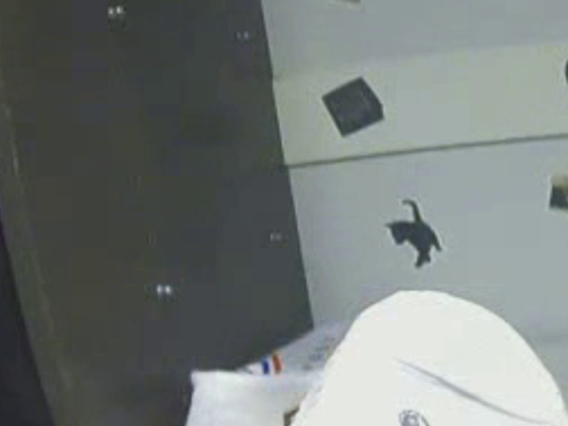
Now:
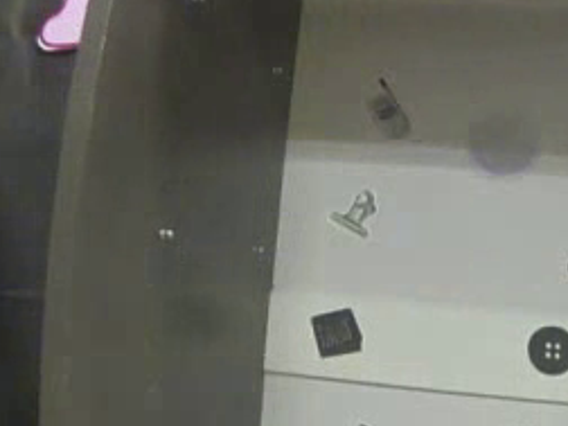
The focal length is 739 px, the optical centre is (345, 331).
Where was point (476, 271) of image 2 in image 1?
[488, 11]
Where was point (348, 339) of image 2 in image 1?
[367, 110]
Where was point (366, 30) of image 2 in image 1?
out of view
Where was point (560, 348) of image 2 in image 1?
out of view
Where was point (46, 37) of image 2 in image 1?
out of view
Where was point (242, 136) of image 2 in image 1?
out of view
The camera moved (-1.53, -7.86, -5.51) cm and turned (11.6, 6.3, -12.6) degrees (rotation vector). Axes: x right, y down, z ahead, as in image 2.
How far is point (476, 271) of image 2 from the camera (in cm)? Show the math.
In image 1: (488, 11)
Lens distortion: too large to triangulate
Depth ≈ 56.8 cm
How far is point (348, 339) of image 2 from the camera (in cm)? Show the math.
In image 1: (367, 110)
Lens distortion: too large to triangulate
Depth ≈ 58.7 cm
